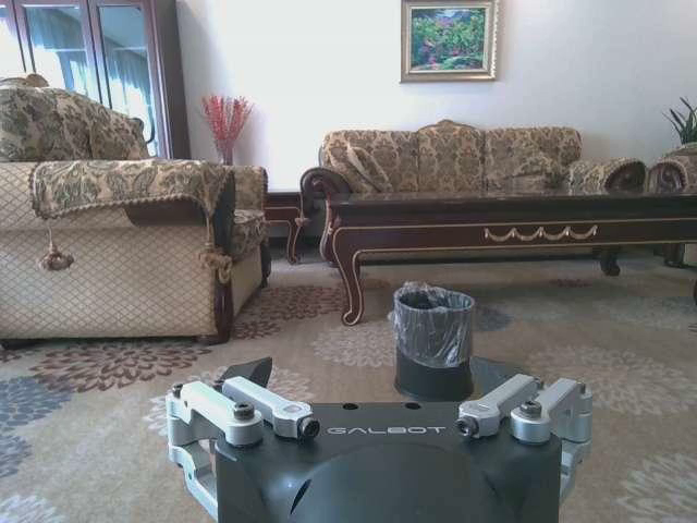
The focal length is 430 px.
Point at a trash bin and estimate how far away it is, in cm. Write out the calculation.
Pixel: (431, 316)
Endpoints: (397, 341), (471, 342)
Size in the image = sqrt((471 - 397)**2 + (342 - 341)**2) = 74 px
Real size ~ 19.5 cm
Depth = focal length * real size / size in the image = 430 * 19.5 / 74 = 113.3 cm
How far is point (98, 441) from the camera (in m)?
1.005
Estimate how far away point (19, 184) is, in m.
1.308
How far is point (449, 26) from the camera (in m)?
3.411
